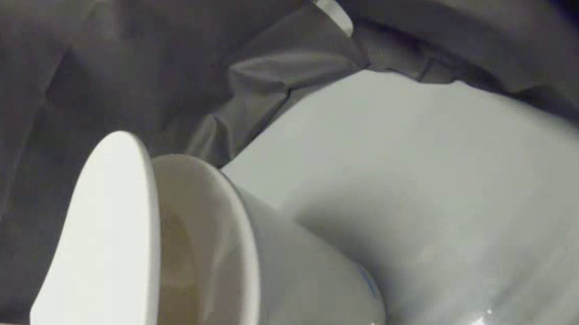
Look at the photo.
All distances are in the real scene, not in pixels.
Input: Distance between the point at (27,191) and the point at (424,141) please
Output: About 102.8 cm
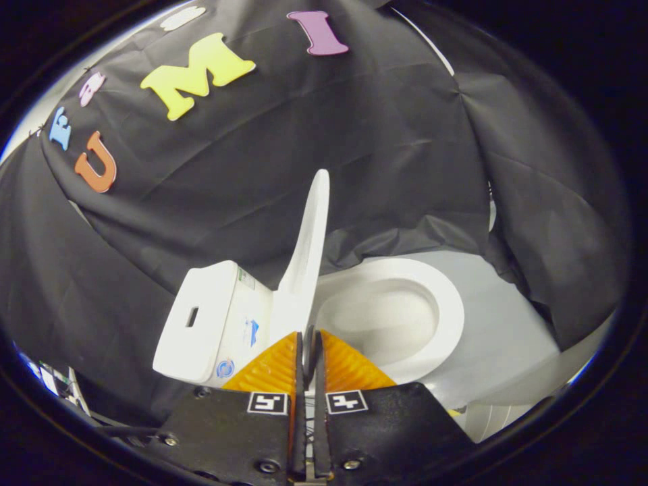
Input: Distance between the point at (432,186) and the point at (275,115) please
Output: About 76.6 cm
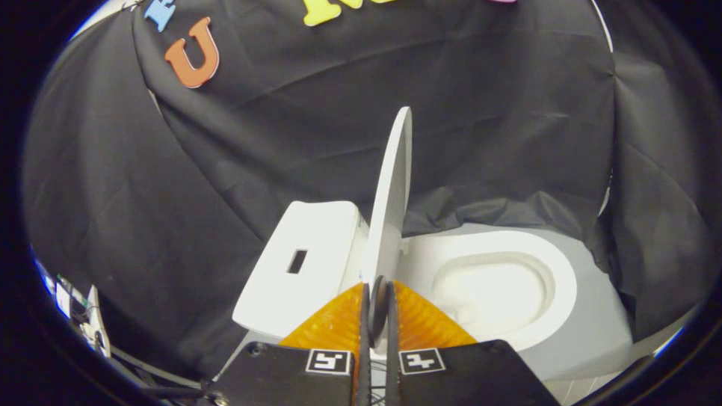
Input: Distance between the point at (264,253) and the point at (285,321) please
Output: About 19.9 cm
